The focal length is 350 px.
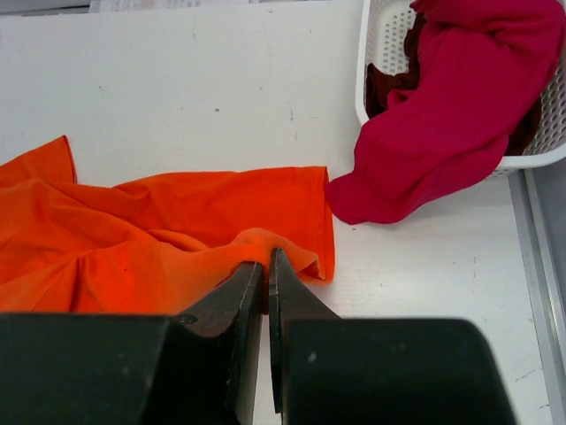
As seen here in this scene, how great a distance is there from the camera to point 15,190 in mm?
453

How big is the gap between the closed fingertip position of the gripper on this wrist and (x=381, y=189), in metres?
0.280

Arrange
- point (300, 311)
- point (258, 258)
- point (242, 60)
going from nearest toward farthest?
point (300, 311), point (258, 258), point (242, 60)

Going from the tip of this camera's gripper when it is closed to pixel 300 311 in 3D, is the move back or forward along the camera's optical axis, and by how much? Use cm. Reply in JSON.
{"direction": "back", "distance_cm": 6.8}

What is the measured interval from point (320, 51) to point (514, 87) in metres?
0.275

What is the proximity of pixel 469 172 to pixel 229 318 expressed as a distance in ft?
1.121

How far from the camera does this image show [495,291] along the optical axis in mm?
385

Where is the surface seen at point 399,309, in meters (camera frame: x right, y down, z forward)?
(0.131, 0.104, 0.391)

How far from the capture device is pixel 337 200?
0.434 metres

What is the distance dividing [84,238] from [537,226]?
563 millimetres

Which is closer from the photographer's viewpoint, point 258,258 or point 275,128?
point 258,258

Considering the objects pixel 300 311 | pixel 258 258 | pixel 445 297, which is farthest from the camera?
pixel 445 297

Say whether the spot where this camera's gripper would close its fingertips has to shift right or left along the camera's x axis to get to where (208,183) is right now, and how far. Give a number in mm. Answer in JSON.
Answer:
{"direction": "left", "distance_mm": 93}

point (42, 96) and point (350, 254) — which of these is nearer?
point (350, 254)

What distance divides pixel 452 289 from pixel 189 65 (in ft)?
1.631

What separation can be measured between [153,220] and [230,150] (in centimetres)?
14.2

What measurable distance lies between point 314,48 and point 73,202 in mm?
413

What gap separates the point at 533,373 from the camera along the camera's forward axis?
1.164 feet

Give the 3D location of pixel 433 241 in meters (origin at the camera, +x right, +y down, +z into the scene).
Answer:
(0.180, 0.028, 0.412)

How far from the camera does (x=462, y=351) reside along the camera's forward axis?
3.1cm

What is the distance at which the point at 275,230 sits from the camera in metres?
0.435

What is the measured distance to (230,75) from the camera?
534 mm

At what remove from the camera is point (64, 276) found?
38.8cm

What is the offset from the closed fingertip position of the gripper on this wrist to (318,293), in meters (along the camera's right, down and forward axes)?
(0.048, 0.072, 0.258)

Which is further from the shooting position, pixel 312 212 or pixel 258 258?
pixel 312 212

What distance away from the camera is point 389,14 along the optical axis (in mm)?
536

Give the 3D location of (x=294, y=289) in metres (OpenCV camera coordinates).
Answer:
(0.003, 0.020, 0.096)
